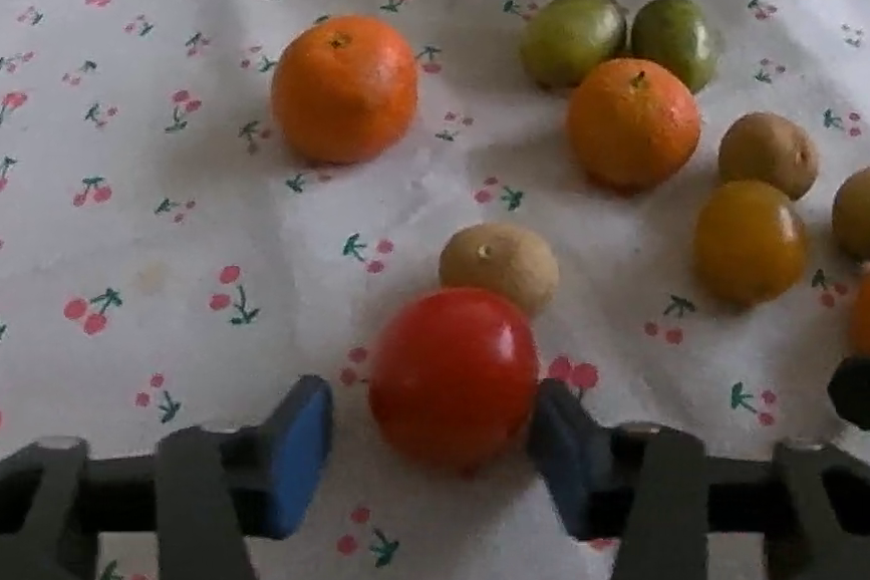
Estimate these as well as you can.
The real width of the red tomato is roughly 3.3 cm.
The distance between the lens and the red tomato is 14.5 cm.
